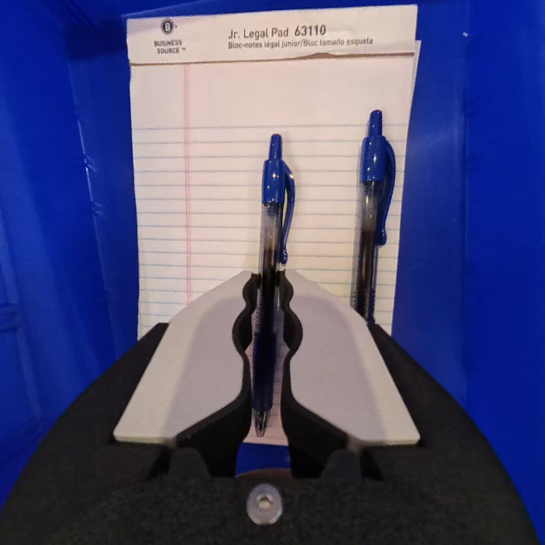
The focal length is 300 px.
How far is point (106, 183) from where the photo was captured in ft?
0.51

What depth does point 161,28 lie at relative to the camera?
0.14 metres

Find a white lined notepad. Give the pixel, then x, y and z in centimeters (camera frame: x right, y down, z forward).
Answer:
(220, 171), at (-2.5, -4.8, 14.8)

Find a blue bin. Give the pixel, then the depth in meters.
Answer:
[27,209], 0.123 meters

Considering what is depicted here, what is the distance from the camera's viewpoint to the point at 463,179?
0.14m

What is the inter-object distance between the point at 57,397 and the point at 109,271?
0.06 metres

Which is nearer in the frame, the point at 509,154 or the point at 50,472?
the point at 50,472

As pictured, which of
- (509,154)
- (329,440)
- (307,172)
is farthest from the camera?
(307,172)

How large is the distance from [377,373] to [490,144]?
0.11 metres

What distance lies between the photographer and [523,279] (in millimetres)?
109

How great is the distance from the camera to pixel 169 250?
0.504 ft

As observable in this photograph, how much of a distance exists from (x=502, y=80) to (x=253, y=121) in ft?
0.32

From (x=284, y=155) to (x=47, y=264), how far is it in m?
0.12

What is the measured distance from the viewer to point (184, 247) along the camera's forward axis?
0.15 m

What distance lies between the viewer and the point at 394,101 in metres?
0.14

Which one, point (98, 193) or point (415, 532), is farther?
point (98, 193)

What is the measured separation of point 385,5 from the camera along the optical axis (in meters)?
0.14

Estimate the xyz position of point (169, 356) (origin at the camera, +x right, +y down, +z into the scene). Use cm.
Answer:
(-2.9, 2.3, 8.0)

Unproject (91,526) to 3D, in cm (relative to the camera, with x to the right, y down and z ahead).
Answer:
(-2.8, 3.9, 4.3)
